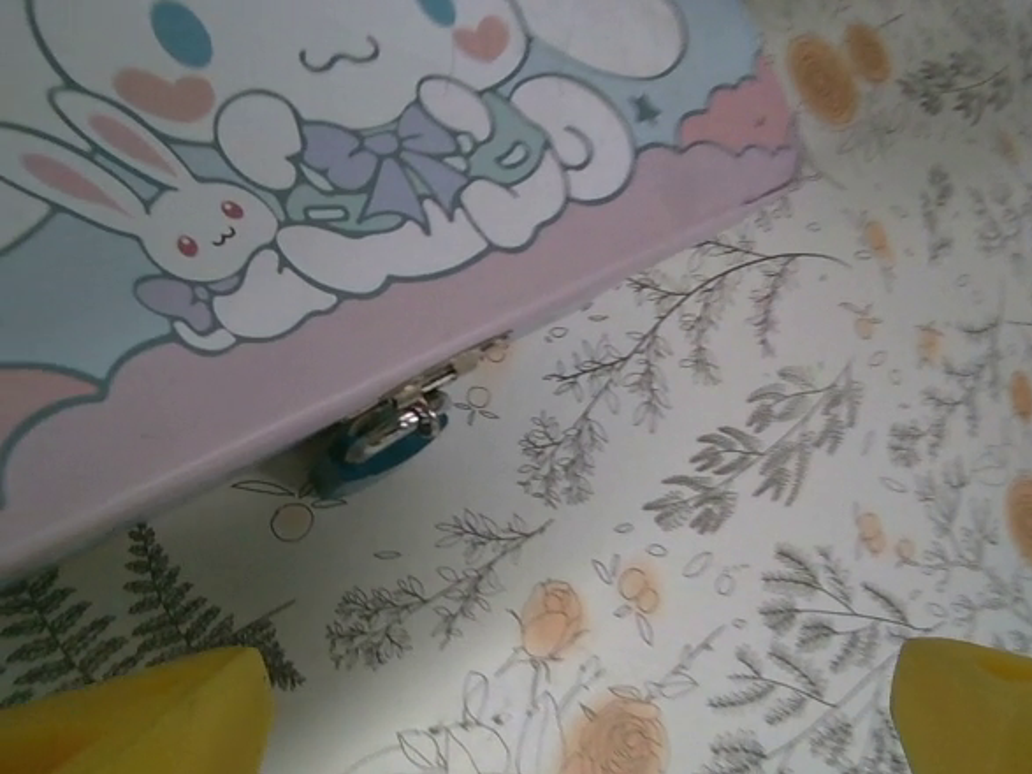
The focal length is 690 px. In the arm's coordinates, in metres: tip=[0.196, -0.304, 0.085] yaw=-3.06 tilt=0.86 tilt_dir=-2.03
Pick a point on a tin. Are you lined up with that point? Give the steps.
Tin: at (581, 264)
Where the gripper would land if lowered straight down: (421, 649)
Offset right in the image ≈ -0.003 m
Offset up in the image ≈ 0.057 m
Image right, in the arm's axes = (cos(yaw), sin(yaw)) = (cos(-3.06), sin(-3.06)) = (-0.997, -0.082)
Image up, in the arm's axes = (-sin(yaw), cos(yaw)) = (0.082, -0.997)
Move = offset right × image right + offset up × image up = -0.003 × (-0.997, -0.082) + 0.057 × (0.082, -0.997) = (0.008, -0.057) m
Goal = tip + move = (0.196, -0.304) + (0.008, -0.057) = (0.204, -0.361) m
Length of the move = √(0.008² + (-0.057)²) = 0.058 m
Lined up (within 0.02 m)? 0.058 ≥ 0.02, so no
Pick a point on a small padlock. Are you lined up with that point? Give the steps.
Small padlock: at (391, 437)
Where the gripper would land if lowered straight down: (421, 649)
Offset right in the image ≈ -0.020 m
Offset up in the image ≈ 0.037 m
Image right, in the arm's axes = (cos(yaw), sin(yaw)) = (cos(-3.06), sin(-3.06)) = (-0.997, -0.082)
Image up, in the arm's axes = (-sin(yaw), cos(yaw)) = (0.082, -0.997)
Move = offset right × image right + offset up × image up = -0.020 × (-0.997, -0.082) + 0.037 × (0.082, -0.997) = (0.023, -0.035) m
Goal = tip + move = (0.196, -0.304) + (0.023, -0.035) = (0.219, -0.339) m
Length of the move = √(0.023² + (-0.035)²) = 0.042 m
Lined up (within 0.02 m)? 0.042 ≥ 0.02, so no
